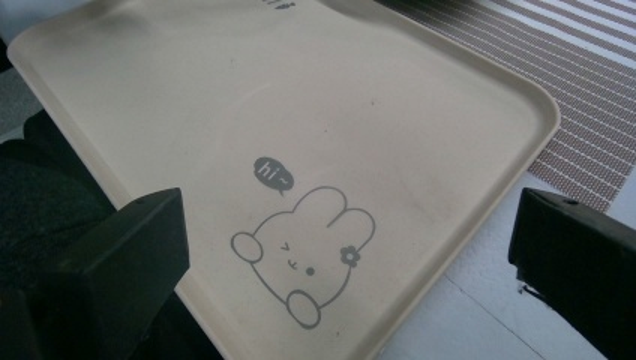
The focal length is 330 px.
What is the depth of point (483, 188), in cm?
20.5
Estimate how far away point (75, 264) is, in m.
0.05
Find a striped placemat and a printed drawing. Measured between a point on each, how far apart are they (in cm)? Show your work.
Striped placemat: pixel (564, 41), depth: about 28.3 cm
Printed drawing: pixel (300, 249), depth: about 18.6 cm
Difference in the image plane: about 27.7 cm
Depth difference = 28.3 - 18.6 = 9.7 cm
Straight-line distance = sqrt(difference in the image plane^2 + depth difference^2) = sqrt(27.7^2 + 9.7^2) = 29.3 cm
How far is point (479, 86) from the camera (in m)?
0.25
